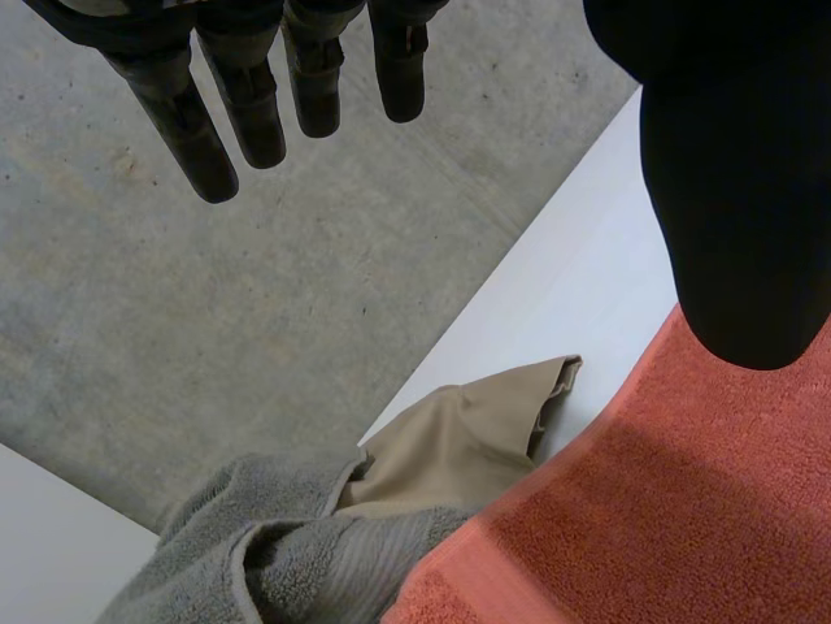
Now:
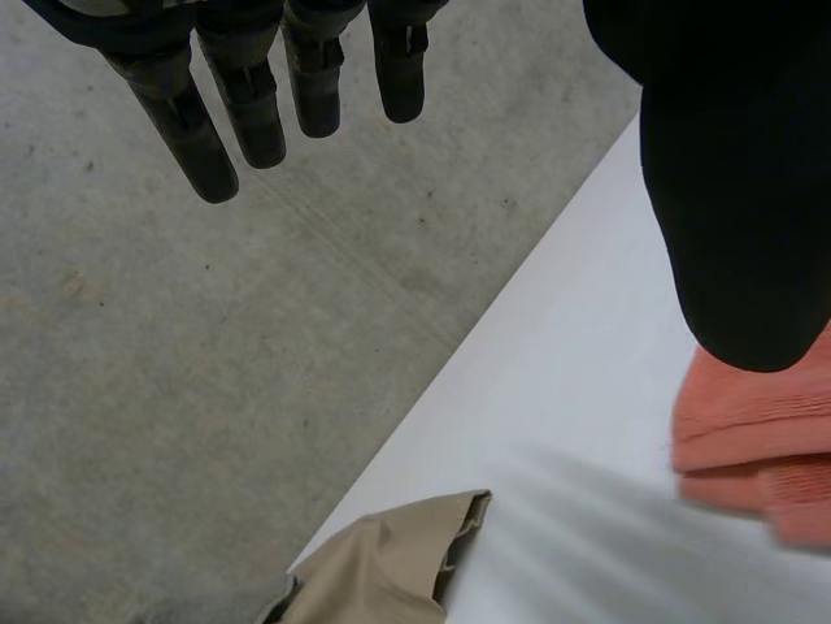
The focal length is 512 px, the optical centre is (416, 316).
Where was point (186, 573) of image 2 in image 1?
[251, 453]
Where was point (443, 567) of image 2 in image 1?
[536, 426]
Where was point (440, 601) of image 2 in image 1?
[533, 458]
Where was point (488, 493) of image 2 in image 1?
[579, 358]
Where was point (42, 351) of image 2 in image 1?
[99, 231]
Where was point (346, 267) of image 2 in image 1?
[404, 146]
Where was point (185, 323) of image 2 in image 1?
[239, 204]
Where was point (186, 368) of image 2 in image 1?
[242, 251]
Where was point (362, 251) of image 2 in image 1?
[421, 129]
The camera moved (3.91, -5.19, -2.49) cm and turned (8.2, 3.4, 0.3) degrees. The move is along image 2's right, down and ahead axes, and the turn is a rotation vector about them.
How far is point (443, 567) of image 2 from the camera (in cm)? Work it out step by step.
In image 1: (536, 426)
Lens distortion: small
Corrected for the turn = (536, 426) rotated by (-8.2, -3.4, -0.3) degrees = (509, 503)
Shift in x = 509 − 443 = 66 px
Pixels from centre = 509 − 416 = 93 px
Depth = (focal length × move right − pixels from centre × move ahead) ÷ shift = (512 × 3.91 − 93 × (-2.49)) ÷ 66 = (2001.92 − (-231.57)) ÷ 66 = 2233.49 ÷ 66 = 33.8 cm
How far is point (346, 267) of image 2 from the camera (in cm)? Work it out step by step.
In image 1: (404, 146)
Lens distortion: small
Corrected for the turn = (404, 146) rotated by (-8.2, -3.4, -0.3) degrees = (374, 224)
Shift in y = 224 − 267 = -43 px
Pixels from centre = 224 − 316 = -92 px
Depth = (focal length × move down − pixels from centre × move ahead) ÷ shift = (512 × (-5.19) − (-92) × (-2.49)) ÷ (-43) = (-2657.28 − 229.08) ÷ (-43) = -2886.36 ÷ (-43) = 67.1 cm
